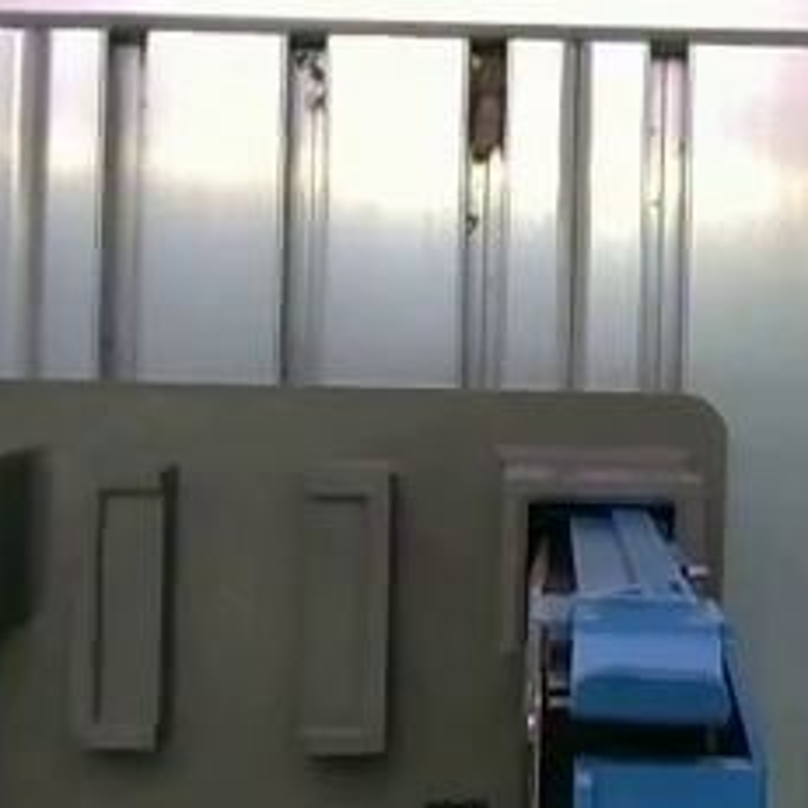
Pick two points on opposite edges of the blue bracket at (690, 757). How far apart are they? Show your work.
Physical span: about 2.1 cm
Edges: (574, 767), (762, 752)
Apparent span = sqrt((762 - 574)^2 + (767 - 752)^2) = 189 px
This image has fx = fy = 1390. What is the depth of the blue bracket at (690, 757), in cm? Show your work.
Distance = focal length * physical span / apparent span = 1390 * 2.1 / 189 = 15.4 cm
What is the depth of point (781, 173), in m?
0.309
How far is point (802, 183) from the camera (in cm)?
30.9
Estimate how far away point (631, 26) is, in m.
0.308
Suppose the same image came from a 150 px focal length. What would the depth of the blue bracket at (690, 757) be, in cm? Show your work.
Distance = focal length * physical span / apparent span = 150 * 2.1 / 189 = 1.7 cm
